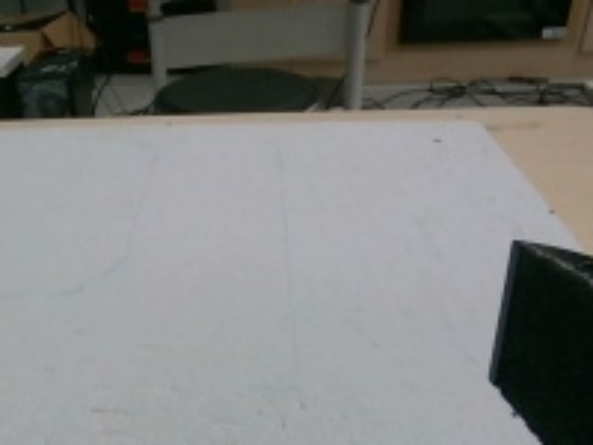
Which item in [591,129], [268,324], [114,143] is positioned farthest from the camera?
[591,129]

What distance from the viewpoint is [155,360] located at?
221 mm

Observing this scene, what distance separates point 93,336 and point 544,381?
172mm

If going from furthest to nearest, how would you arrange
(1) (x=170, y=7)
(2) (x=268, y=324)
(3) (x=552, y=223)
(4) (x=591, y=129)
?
1. (1) (x=170, y=7)
2. (4) (x=591, y=129)
3. (3) (x=552, y=223)
4. (2) (x=268, y=324)

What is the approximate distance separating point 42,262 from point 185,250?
64mm

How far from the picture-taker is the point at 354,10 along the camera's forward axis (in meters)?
1.88

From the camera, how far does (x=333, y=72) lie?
8.476 feet

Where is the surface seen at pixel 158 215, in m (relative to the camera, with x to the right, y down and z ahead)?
(-0.069, -0.004, 0.316)

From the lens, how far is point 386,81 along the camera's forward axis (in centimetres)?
271.6

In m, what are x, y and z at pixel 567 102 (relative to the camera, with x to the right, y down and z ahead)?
(0.899, -0.405, 2.431)

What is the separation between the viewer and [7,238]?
0.958 feet

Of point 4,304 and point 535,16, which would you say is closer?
point 4,304

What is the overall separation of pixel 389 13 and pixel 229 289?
251.6cm

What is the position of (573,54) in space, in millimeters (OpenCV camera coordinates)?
(1002, -618, 2663)

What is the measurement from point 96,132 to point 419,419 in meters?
0.30

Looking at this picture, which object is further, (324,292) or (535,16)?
(535,16)

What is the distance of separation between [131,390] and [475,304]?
134 millimetres

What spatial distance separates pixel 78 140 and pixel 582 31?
257.7 cm

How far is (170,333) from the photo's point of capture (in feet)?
0.77

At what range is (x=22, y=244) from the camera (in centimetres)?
28.7

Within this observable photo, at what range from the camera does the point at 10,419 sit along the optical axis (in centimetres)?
19.1

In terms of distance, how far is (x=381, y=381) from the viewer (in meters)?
0.22
